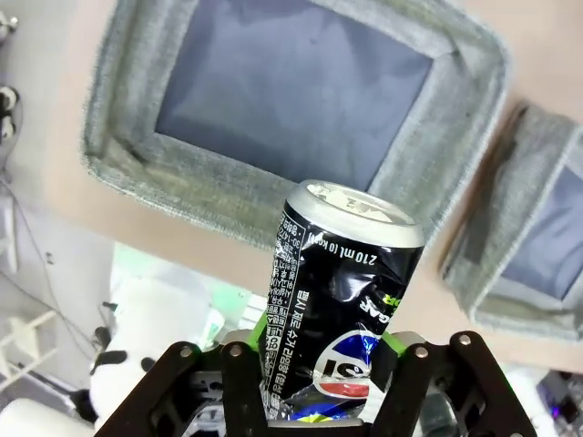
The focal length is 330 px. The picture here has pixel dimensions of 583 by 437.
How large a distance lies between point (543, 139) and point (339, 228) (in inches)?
9.79

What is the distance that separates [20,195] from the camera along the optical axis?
1.256 m

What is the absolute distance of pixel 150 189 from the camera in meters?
0.237

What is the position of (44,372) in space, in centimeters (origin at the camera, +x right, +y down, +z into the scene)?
(-195.5, 116.7, 183.9)

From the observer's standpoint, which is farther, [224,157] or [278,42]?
[224,157]

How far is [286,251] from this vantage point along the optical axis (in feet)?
0.341

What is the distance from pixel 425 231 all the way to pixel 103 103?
276mm

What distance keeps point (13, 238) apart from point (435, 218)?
1.983 meters

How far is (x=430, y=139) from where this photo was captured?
0.270m

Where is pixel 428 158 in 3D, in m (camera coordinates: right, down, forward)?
(0.116, -0.056, 0.268)

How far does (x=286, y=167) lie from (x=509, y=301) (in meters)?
0.320

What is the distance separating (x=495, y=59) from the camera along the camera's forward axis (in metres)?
0.195

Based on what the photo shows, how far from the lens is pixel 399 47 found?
0.247m

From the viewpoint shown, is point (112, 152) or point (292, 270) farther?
point (112, 152)

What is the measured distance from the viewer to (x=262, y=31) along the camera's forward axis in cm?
24.5

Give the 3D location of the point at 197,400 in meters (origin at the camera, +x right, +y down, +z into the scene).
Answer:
(-0.034, 0.061, 0.099)

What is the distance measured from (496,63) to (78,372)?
2.581 metres

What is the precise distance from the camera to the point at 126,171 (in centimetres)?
24.9

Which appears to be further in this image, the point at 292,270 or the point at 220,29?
the point at 220,29

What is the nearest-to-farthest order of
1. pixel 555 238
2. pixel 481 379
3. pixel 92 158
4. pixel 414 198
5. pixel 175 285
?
pixel 481 379 → pixel 92 158 → pixel 414 198 → pixel 555 238 → pixel 175 285

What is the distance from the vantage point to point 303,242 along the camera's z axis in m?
0.099

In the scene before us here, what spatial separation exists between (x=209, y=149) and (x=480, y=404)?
10.95 inches

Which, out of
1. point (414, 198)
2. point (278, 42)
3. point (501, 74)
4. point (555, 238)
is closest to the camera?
point (501, 74)
